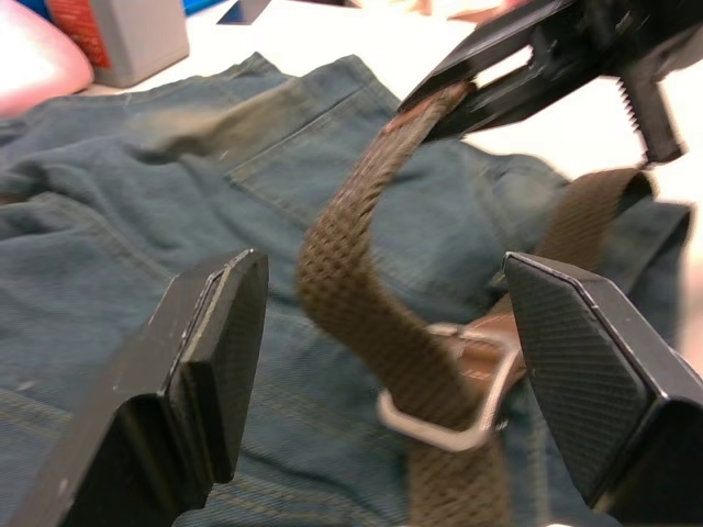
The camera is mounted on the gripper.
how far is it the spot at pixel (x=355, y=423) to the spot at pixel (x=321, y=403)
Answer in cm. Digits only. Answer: 1.8
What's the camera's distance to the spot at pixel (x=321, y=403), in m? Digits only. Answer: 0.187
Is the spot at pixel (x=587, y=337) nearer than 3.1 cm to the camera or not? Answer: no
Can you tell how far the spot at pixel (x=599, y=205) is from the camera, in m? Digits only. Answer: 0.223
